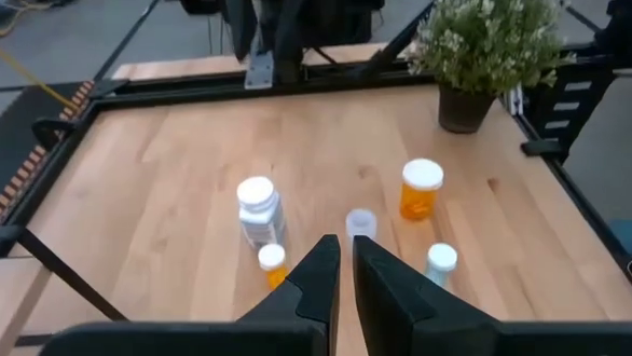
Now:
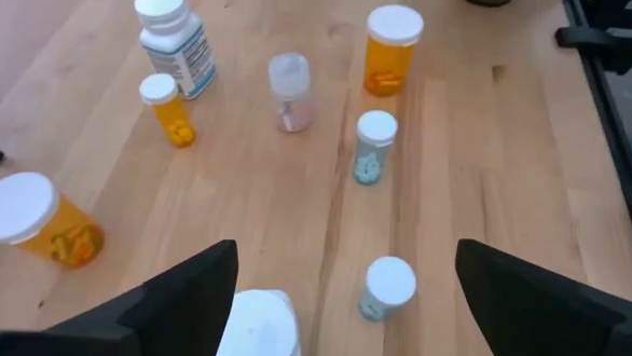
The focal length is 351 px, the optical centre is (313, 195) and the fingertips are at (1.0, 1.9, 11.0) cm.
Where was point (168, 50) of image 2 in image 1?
[263, 222]
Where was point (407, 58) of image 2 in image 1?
[434, 194]
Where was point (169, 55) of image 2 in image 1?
[264, 225]
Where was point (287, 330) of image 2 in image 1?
out of view
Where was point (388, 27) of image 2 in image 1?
[420, 178]
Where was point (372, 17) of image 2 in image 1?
[406, 172]
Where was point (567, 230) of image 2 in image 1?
[590, 298]
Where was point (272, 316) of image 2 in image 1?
out of view
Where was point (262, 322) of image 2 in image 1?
out of view
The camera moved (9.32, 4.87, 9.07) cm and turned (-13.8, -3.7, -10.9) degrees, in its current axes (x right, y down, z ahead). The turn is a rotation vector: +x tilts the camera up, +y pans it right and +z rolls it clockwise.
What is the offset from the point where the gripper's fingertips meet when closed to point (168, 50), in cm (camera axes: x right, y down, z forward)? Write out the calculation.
In image 1: (263, 222)
Lens distortion: small
Corrected for the turn = (263, 222) rotated by (13.8, 3.7, 10.9) degrees = (289, 130)
Disparity in x = 289 − 168 = 121 px
Pixels from centre = 289 − 313 = -24 px
Depth = (focal length × move right − pixels from centre × move ahead) / disparity = (351 × 9.32 − (-24) × 9.07) / 121 = (3271.32 − (-217.68)) / 121 = 3489 / 121 = 28.8 cm
Right of the camera ≈ -12.0 cm
Down from the camera ≈ -12.1 cm
From the fingertips = (right, down, depth) − fingertips = (-12.0, -12.1, 28.8) − (1.0, 1.9, 11.0) = (-13.0, -14.0, 17.8) cm
Would closing now pinch that exact spot? no
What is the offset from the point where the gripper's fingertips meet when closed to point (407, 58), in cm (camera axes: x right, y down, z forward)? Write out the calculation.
In image 1: (434, 194)
Lens distortion: small
Corrected for the turn = (434, 194) rotated by (13.8, 3.7, 10.9) degrees = (469, 134)
Disparity in y = 134 − 58 = 76 px
Pixels from centre = 134 − 195 = -61 px
Depth = (focal length × move down − pixels from centre × move ahead) / disparity = (351 × 4.87 − (-61) × 9.07) / 76 = (1709.37 − (-553.27)) / 76 = 2262.64 / 76 = 29.8 cm
Right of the camera = (x − centre x) × depth / focal length = (407 − 313) × 29.8 / 351 = 8.0 cm
Down from the camera = (y − centre y) × depth / focal length = (58 − 195) × 29.8 / 351 = -11.6 cm
From the fingertips = (right, down, depth) − fingertips = (8.0, -11.6, 29.8) − (1.0, 1.9, 11.0) = (7.0, -13.5, 18.8) cm
Would closing now pinch that exact spot? no
